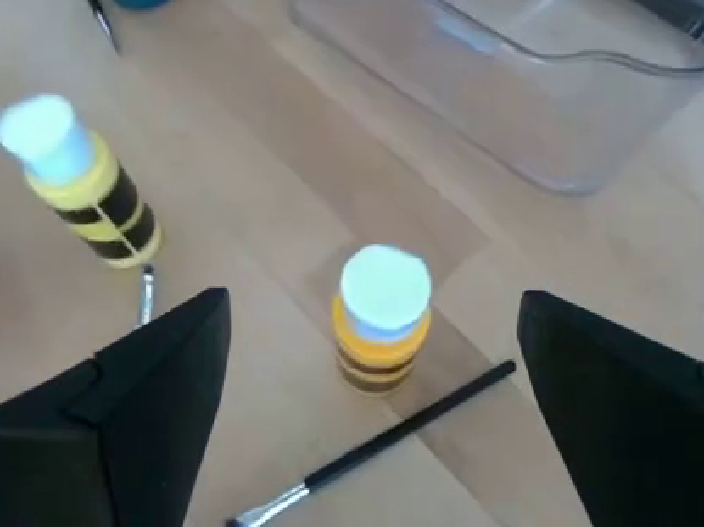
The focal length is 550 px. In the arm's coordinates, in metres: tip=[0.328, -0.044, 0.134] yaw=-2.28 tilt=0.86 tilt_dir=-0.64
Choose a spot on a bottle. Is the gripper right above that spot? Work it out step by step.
Bottle: pixel (382, 319)
Where the gripper would land: (381, 422)
Offset right in the image ≈ 0.001 m
Offset up in the image ≈ 0.014 m
Image right, in the arm's axes = (cos(yaw), sin(yaw)) = (cos(-2.28), sin(-2.28)) = (-0.651, -0.759)
Image up, in the arm's axes = (-sin(yaw), cos(yaw)) = (0.759, -0.651)
Move = offset right × image right + offset up × image up = 0.001 × (-0.651, -0.759) + 0.014 × (0.759, -0.651) = (0.010, -0.010) m
New position = tip + move = (0.328, -0.044) + (0.010, -0.010) = (0.338, -0.054) m
Distance to move = √(0.010² + (-0.010)²) = 0.014 m
Lined up (within 0.02 m)? 0.014 < 0.02, so yes
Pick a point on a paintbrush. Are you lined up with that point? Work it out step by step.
Paintbrush: pixel (375, 449)
Where the gripper would land: (381, 422)
Offset right in the image ≈ -0.003 m
Offset up in the image ≈ -0.012 m
Image right, in the arm's axes = (cos(yaw), sin(yaw)) = (cos(-2.28), sin(-2.28)) = (-0.651, -0.759)
Image up, in the arm's axes = (-sin(yaw), cos(yaw)) = (0.759, -0.651)
Move = offset right × image right + offset up × image up = -0.003 × (-0.651, -0.759) + (-0.012) × (0.759, -0.651) = (-0.007, 0.010) m
New position = tip + move = (0.328, -0.044) + (-0.007, 0.010) = (0.321, -0.034) m
Distance to move = √((-0.007)² + 0.010²) = 0.012 m
Lined up (within 0.02 m)? 0.012 < 0.02, so yes
